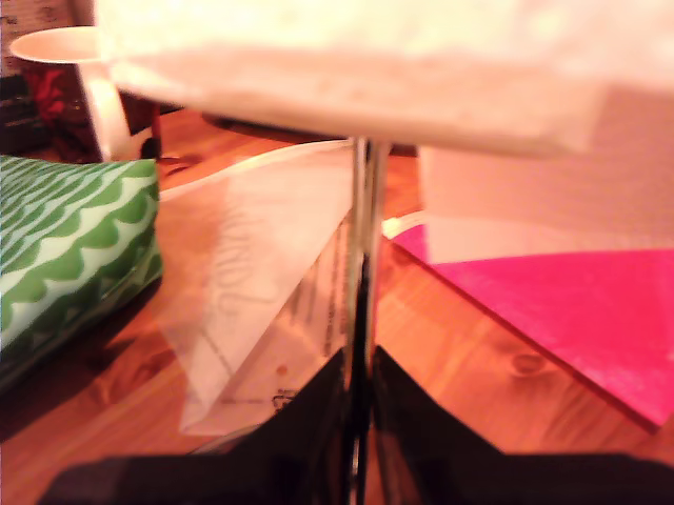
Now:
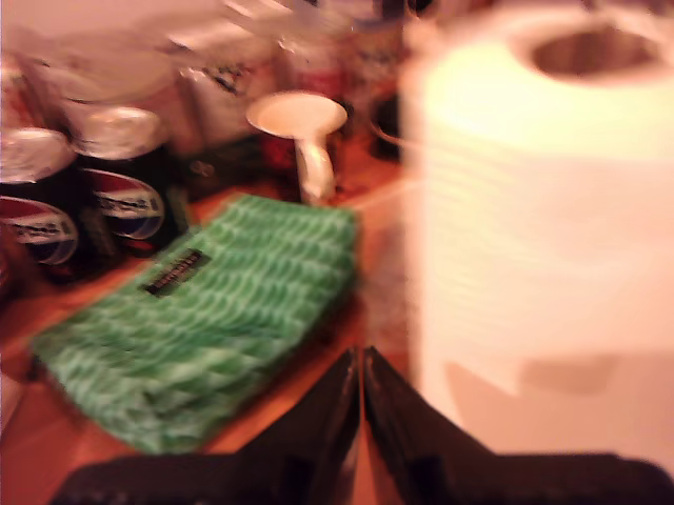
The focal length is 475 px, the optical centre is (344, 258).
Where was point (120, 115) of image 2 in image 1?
out of view
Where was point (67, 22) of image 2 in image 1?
out of view
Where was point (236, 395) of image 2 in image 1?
out of view
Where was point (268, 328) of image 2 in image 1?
out of view
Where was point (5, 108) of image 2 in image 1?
out of view
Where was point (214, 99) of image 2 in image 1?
out of view
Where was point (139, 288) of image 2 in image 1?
out of view
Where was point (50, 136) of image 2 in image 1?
out of view
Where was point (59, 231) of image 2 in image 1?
out of view
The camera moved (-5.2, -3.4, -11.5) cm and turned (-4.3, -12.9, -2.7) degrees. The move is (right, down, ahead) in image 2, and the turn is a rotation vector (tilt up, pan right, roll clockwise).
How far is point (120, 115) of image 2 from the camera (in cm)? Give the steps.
Match in image 1: out of view, so can't triangulate
Depth ≈ 36.7 cm
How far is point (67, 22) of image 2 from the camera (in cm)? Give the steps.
Match in image 1: out of view, so can't triangulate
Depth ≈ 51.3 cm
